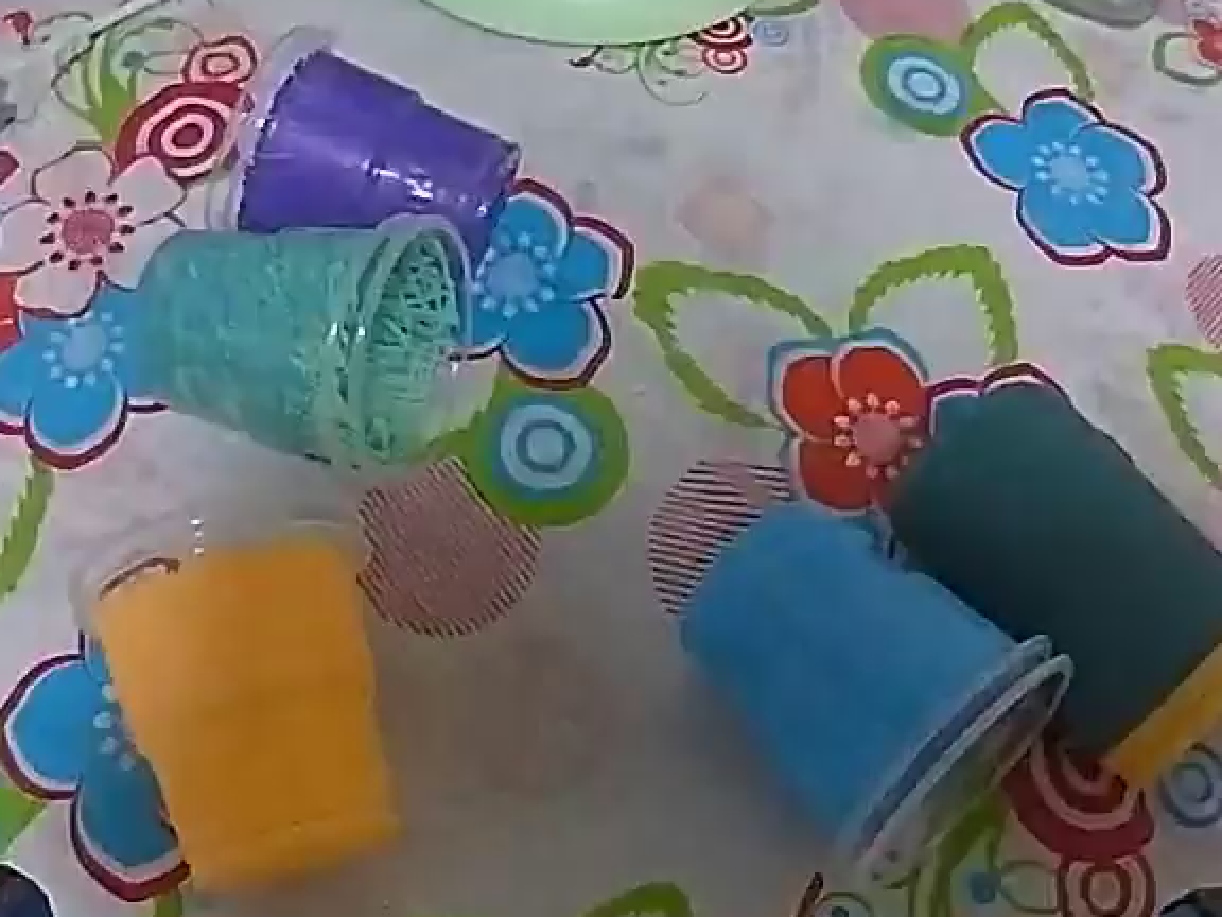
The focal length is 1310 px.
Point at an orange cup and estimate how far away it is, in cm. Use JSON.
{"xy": [240, 665], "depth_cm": 28.0}
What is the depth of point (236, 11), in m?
0.47
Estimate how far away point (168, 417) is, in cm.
38.1
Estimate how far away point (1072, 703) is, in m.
0.32
